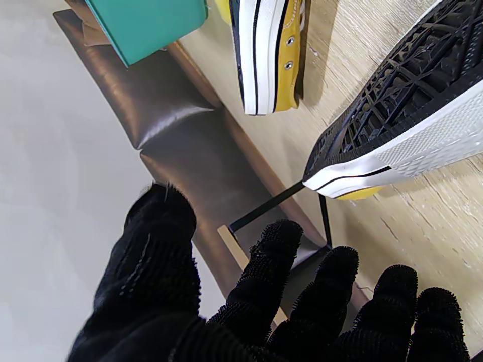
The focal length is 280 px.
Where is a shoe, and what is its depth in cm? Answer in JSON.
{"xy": [268, 20], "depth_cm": 21.4}
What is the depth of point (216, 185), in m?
0.578
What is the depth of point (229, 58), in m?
0.447
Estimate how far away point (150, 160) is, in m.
0.584
